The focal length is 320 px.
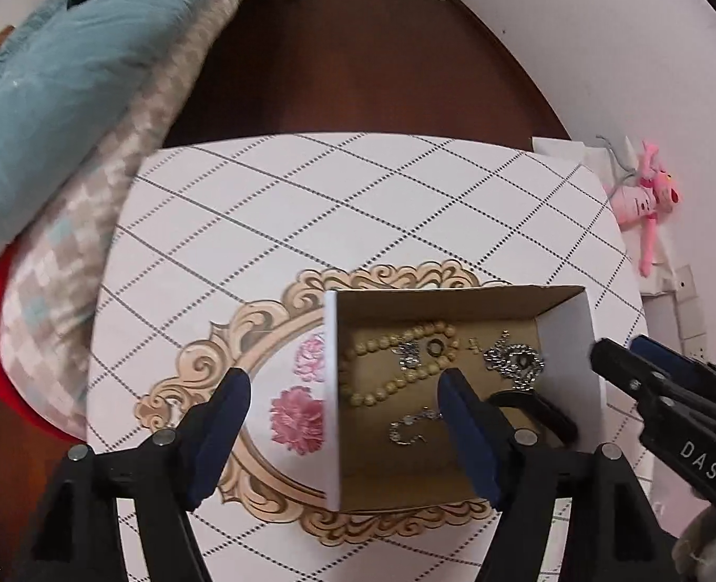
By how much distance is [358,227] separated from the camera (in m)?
0.27

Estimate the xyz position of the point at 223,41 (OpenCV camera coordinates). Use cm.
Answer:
(-60.8, -116.2, 106.9)

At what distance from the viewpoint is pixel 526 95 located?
3.390 feet

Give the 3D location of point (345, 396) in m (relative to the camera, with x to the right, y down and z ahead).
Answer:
(-0.008, 0.074, 0.218)

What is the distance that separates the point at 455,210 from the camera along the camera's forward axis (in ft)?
0.92

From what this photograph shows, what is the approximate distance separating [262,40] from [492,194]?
4.597 feet

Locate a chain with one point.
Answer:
(515, 360)

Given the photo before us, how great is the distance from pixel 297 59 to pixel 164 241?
3.793 ft

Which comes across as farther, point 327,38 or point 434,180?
point 327,38

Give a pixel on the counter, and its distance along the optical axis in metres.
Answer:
(339, 202), 0.275 metres

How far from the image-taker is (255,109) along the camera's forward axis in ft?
2.96

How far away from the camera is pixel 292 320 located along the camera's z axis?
23.8cm

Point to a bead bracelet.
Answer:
(391, 386)

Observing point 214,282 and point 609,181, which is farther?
point 609,181

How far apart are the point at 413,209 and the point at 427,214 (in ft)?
0.04

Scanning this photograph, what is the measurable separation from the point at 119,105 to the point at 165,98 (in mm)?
92

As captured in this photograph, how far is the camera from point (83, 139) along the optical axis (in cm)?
23.2

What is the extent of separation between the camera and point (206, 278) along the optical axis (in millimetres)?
244

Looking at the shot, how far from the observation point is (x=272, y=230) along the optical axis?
262 millimetres

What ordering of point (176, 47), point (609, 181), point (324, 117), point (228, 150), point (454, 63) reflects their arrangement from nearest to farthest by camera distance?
point (228, 150), point (176, 47), point (609, 181), point (324, 117), point (454, 63)

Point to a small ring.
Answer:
(433, 347)

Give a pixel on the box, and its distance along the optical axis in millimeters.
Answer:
[568,344], 203 millimeters
